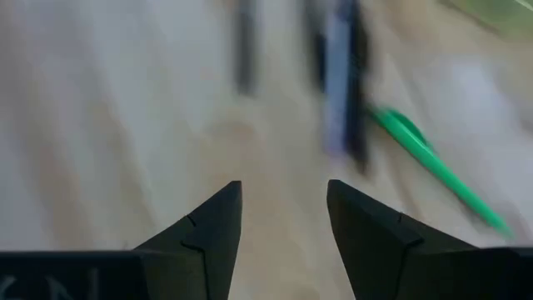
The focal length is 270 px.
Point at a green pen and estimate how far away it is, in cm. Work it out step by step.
Position in the image: (433, 162)
Opposite edges: (380, 108), (512, 233)
Size in the image = sqrt((512 - 380)**2 + (233 - 108)**2) = 182 px
Real size ~ 14.5 cm
Depth = focal length * real size / size in the image = 270 * 14.5 / 182 = 21.5 cm
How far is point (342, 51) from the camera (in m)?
0.218
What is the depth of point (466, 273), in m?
0.043
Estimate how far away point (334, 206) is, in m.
0.097
